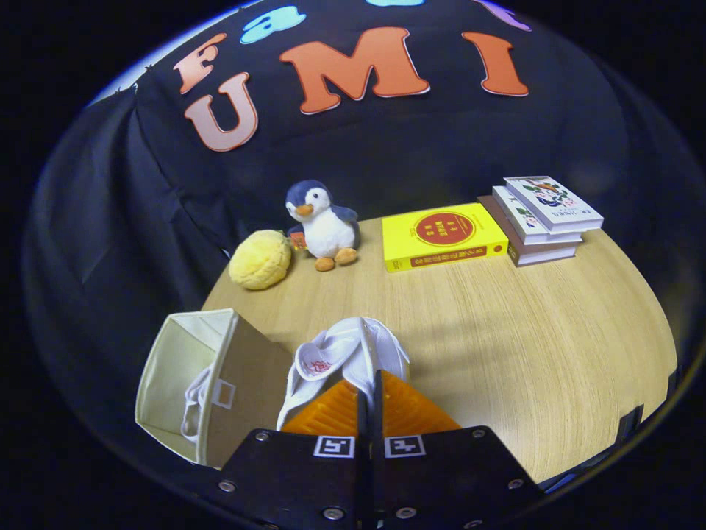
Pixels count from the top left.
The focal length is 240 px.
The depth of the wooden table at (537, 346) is 26.5 centimetres.
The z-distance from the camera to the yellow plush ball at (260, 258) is 53.6 centimetres.
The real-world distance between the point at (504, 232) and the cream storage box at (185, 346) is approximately 69.8 centimetres.
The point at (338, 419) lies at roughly 8.7 centimetres from the camera.
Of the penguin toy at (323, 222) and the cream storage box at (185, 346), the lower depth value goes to the cream storage box.
